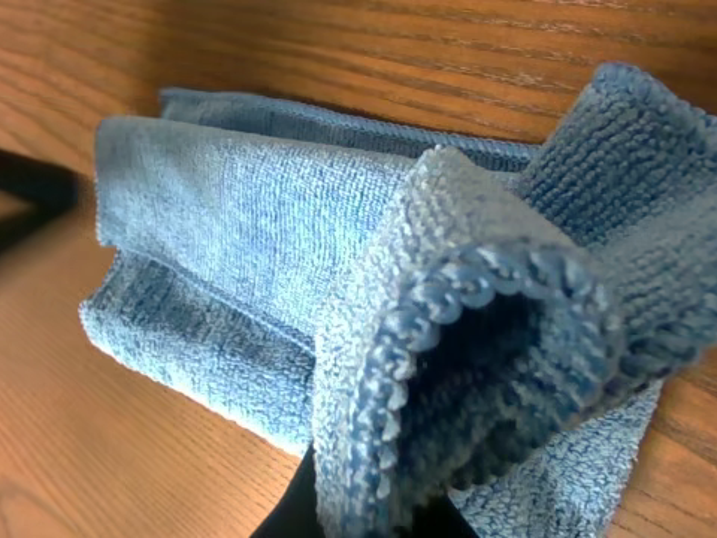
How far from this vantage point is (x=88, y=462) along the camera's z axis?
0.854ft

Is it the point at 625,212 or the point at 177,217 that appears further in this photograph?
the point at 177,217

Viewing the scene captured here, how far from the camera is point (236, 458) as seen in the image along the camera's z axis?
200 millimetres

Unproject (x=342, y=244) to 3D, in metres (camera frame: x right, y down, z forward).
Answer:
(-0.005, -0.007, 0.146)

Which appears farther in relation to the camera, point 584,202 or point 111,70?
point 111,70

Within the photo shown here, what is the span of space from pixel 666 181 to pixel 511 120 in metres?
0.044

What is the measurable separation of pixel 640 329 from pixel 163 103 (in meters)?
0.192

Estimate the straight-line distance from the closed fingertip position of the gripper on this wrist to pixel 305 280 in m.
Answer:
0.072

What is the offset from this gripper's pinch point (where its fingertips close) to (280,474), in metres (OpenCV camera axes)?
(-0.031, 0.045, 0.093)

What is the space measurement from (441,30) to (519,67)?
0.026 meters

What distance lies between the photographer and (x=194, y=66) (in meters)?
0.191

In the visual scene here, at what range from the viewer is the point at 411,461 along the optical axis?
7.3 cm

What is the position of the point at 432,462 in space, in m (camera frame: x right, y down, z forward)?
(0.011, 0.030, 0.074)

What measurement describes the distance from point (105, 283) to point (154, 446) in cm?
8.4

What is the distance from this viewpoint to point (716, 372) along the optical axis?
0.371ft

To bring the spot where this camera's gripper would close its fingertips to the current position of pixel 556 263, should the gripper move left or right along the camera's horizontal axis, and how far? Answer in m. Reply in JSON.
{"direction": "right", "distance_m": 0.024}

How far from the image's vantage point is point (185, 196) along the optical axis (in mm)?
176

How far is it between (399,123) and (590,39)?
55mm

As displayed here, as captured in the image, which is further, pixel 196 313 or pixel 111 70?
pixel 111 70

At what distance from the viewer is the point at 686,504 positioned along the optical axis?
4.67 inches

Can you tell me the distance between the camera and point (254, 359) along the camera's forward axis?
17.0 centimetres

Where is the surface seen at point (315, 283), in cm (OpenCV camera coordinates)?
(-1.4, 0.5, 15.6)

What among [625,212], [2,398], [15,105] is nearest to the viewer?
[625,212]

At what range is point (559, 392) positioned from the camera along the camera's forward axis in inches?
2.91

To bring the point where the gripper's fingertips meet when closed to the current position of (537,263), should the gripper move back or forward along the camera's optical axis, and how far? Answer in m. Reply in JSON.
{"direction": "back", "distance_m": 0.036}

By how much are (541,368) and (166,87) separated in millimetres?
190

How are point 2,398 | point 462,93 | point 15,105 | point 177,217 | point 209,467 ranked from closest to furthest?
point 462,93 < point 177,217 < point 209,467 < point 15,105 < point 2,398
